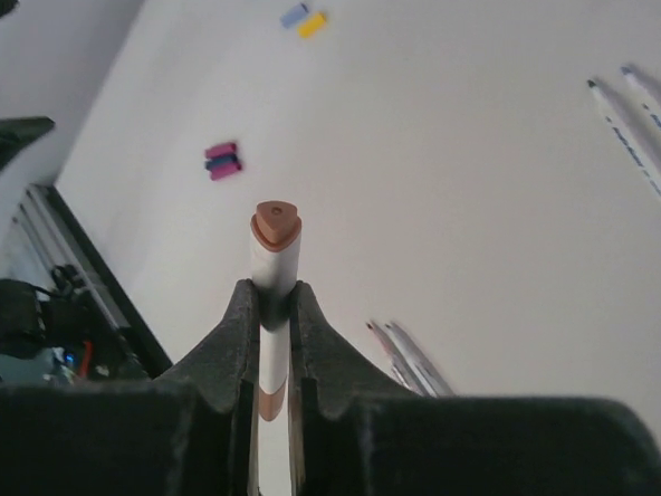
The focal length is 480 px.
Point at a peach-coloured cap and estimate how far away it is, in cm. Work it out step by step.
Pixel: (274, 222)
Edges: (276, 201), (276, 251)
Span in the image = 251 − 201 = 50 px
True span ≈ 1.3 cm
Distance = focal length × true span / span in the image = 480 × 1.3 / 50 = 12.5 cm
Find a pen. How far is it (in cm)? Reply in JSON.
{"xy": [659, 178], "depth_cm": 30.5}
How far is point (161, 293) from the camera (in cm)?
59.0
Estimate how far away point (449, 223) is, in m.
0.390
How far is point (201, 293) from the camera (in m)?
0.549
